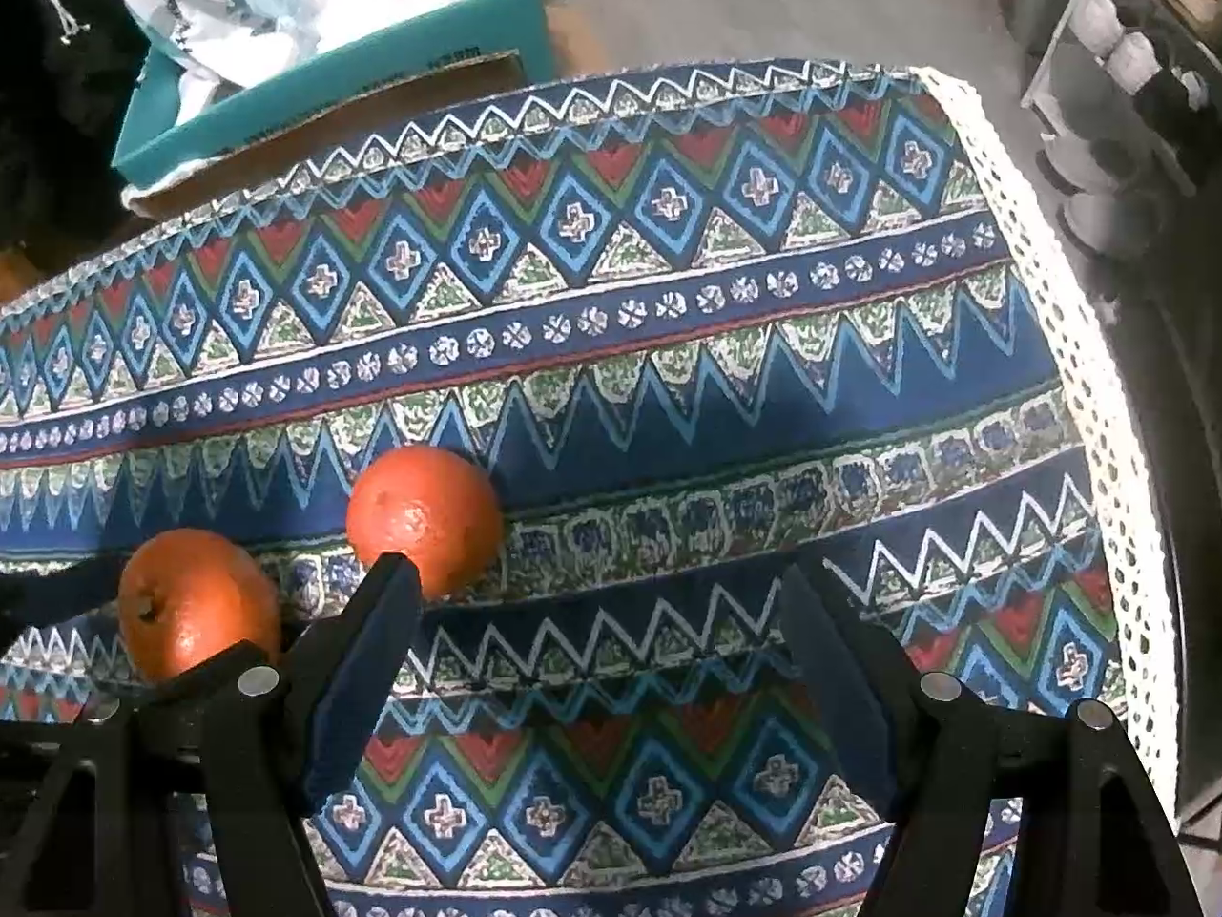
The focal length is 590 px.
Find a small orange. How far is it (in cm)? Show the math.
Pixel: (428, 506)
Edge pixels: (357, 480), (494, 556)
Size in pixels = √((494 - 357)² + (556 - 480)²) = 157 px
Real size ≈ 4.6 cm
Depth = focal length · real size / size in pixels = 590 · 4.6 / 157 = 17.3 cm
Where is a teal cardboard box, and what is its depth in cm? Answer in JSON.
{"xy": [503, 19], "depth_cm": 33.4}
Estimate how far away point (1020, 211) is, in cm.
18.5
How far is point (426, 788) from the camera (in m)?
0.163
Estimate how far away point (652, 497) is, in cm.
19.2
